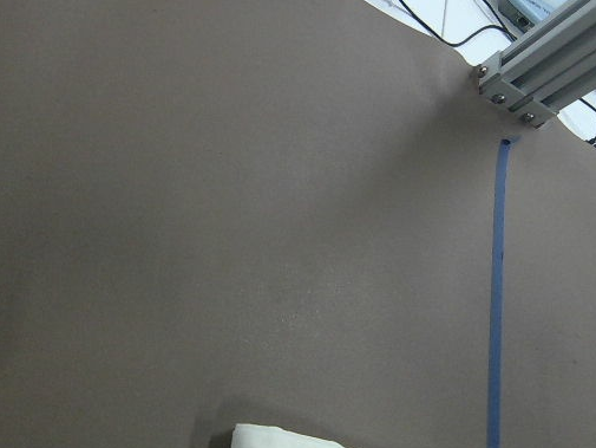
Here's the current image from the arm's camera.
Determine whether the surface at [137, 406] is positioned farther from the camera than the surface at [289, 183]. No.
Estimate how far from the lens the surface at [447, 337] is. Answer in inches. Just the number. 13.4
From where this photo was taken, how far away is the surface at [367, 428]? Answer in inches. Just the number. 11.5
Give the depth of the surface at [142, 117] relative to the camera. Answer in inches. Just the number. 11.6
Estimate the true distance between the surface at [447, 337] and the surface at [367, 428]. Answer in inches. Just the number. 3.3
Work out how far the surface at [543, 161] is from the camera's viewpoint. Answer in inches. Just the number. 18.1
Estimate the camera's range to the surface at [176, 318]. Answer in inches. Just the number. 10.4
